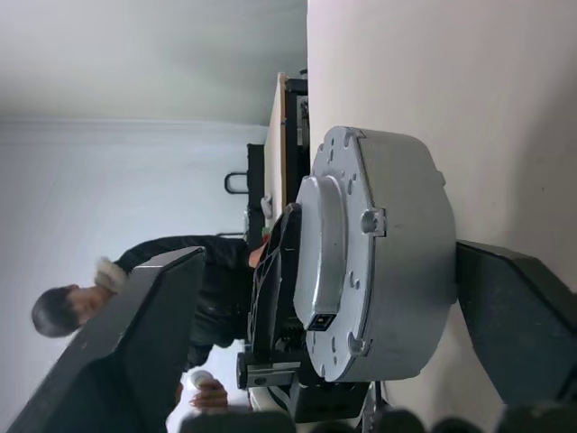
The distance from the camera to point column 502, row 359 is 7.5 cm.
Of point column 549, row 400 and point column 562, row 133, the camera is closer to point column 549, row 400.
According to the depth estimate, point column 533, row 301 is 6.7 cm from the camera.
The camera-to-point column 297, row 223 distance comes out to 13.9 cm.
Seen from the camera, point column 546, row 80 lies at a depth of 15.6 cm.
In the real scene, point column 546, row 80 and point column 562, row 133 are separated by 2.6 cm, point to point.
